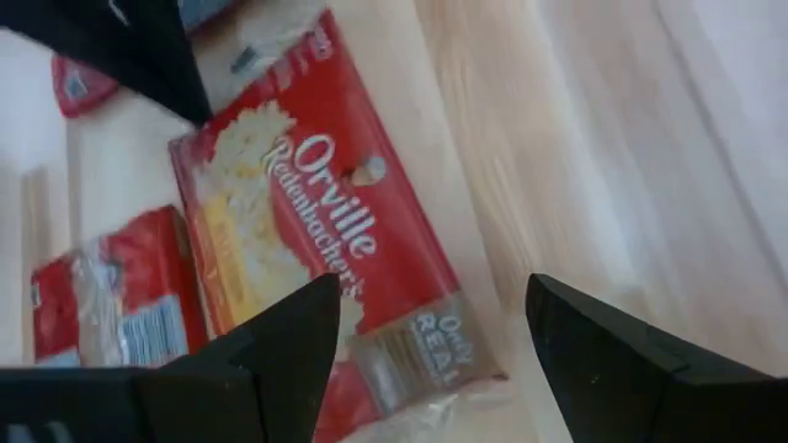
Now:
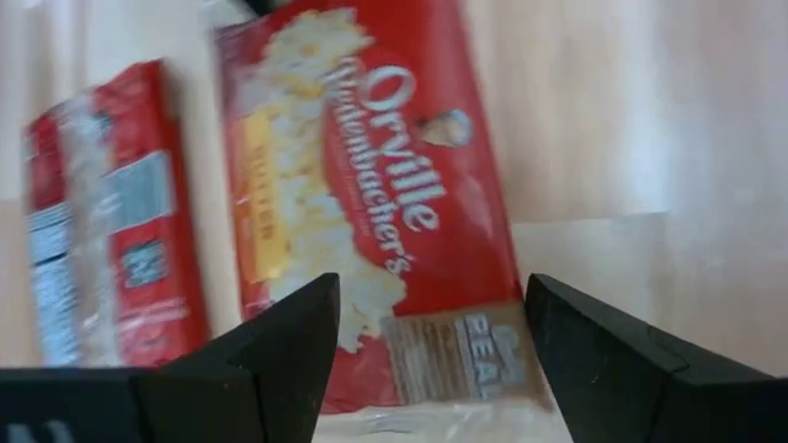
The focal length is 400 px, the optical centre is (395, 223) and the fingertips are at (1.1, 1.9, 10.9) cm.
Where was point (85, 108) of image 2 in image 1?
[94, 255]
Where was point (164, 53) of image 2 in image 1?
[168, 196]
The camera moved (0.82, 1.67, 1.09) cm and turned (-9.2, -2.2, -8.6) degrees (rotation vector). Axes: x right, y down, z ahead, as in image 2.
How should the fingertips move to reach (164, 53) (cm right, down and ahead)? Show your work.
In image 1: (168, 196)
Lens distortion: small
With the camera's turn undone = (168, 196) rotated by (9.2, 2.2, 8.6) degrees = (193, 98)
Shift in y = 98 − 53 = 45 px
Pixels from centre = 98 − 223 = -125 px
Depth = (focal length × move down − pixels from centre × move ahead) / shift = (400 × 1.67 − (-125) × 1.09) / 45 = (668 − (-136.25)) / 45 = 804.25 / 45 = 17.9 cm
Right of the camera ≈ -10.5 cm
Down from the camera ≈ -7.7 cm
From the fingertips = (right, down, depth) − fingertips = (-10.5, -7.7, 17.9) − (1.1, 1.9, 10.9) = (-11.6, -9.6, 7.0) cm
Would closing now pinch that exact spot? no
